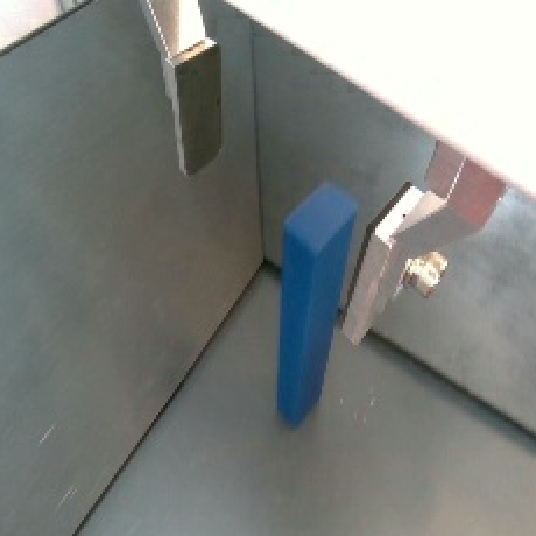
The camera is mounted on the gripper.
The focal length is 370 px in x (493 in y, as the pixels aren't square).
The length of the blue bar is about 14.7cm.
